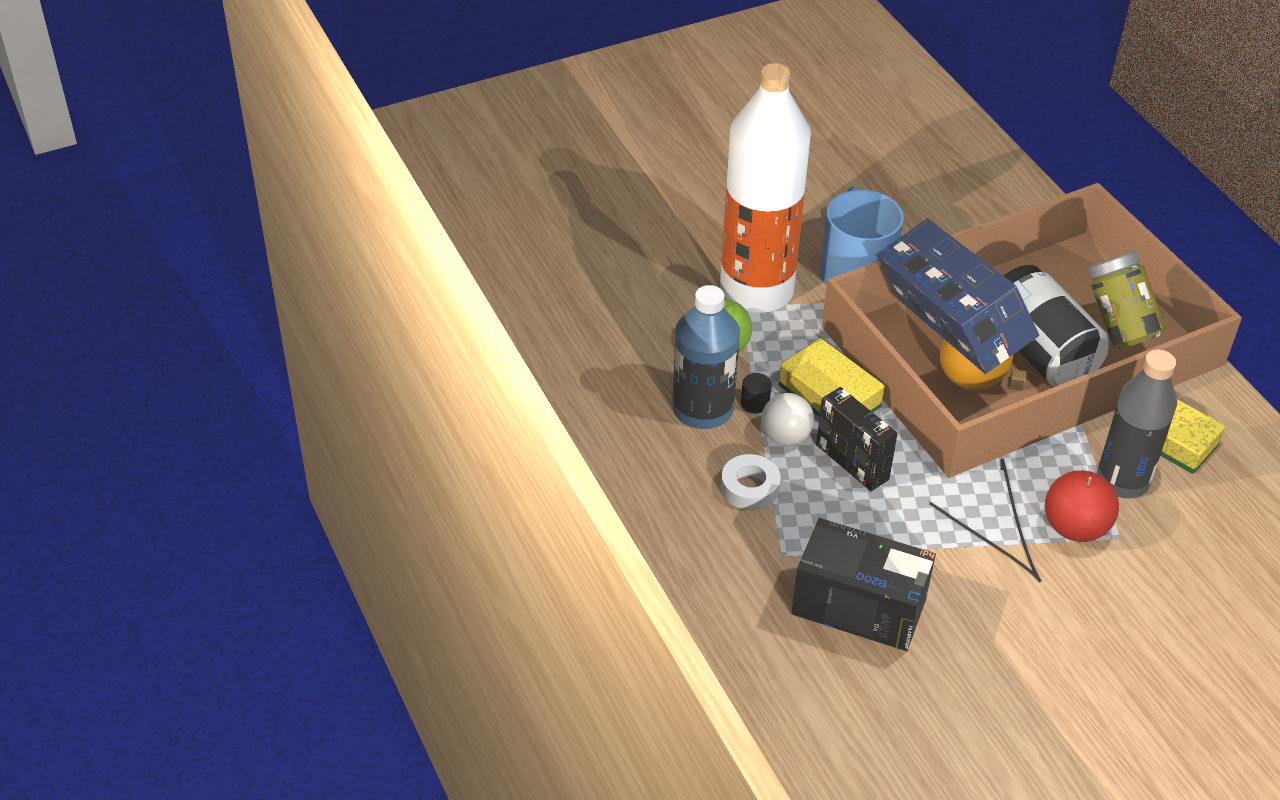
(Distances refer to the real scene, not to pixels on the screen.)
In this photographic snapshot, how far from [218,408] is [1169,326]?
5.140 feet

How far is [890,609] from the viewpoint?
5.812ft

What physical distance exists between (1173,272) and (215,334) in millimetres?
1669

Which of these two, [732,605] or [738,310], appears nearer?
[732,605]

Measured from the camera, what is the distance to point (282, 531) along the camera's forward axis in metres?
2.816

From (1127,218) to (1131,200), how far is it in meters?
1.295

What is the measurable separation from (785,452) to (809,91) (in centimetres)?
64.8

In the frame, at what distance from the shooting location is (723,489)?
193.6cm

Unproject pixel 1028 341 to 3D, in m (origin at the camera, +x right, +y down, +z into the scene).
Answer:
(0.412, -0.062, 1.942)

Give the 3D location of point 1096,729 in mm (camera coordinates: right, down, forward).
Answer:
(436, 315, 1749)

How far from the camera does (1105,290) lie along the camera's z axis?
1997 mm

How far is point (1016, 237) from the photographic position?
2.176 meters

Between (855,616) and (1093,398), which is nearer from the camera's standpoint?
(855,616)

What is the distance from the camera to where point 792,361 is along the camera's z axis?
2.033m

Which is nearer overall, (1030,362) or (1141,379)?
(1141,379)

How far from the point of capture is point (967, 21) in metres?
3.777

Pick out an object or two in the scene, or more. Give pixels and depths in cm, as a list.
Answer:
- sponge [828, 375]: 201.9 cm

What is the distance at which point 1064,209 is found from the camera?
86.02 inches
